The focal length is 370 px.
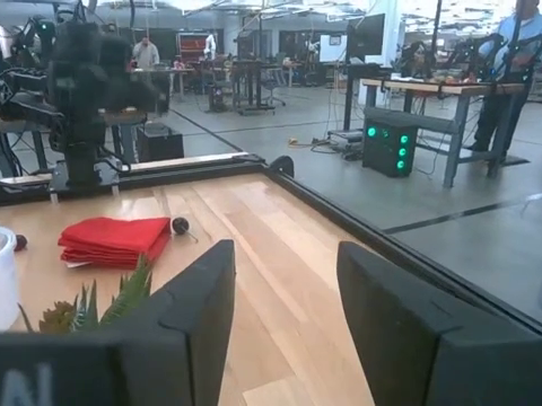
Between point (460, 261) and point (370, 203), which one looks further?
point (370, 203)

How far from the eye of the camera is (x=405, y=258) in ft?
1.574

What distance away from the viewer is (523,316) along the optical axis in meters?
0.373

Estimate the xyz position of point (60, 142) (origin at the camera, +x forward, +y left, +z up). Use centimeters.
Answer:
(63.7, 37.9, 10.9)

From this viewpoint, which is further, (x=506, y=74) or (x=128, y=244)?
(x=506, y=74)

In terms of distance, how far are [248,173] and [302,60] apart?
174.56 inches

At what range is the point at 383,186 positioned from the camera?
337.7 cm

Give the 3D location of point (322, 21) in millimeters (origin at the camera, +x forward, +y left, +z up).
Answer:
(4672, -653, 2317)

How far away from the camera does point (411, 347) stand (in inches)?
2.61

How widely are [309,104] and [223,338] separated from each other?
5219mm

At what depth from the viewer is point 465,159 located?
3.670m

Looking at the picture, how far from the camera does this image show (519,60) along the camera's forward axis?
3325mm

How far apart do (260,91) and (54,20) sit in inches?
177.10

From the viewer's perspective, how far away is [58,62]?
53.8 cm

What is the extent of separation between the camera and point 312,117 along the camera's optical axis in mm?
5015

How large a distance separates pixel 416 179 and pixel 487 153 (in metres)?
0.853

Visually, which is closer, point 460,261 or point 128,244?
point 128,244
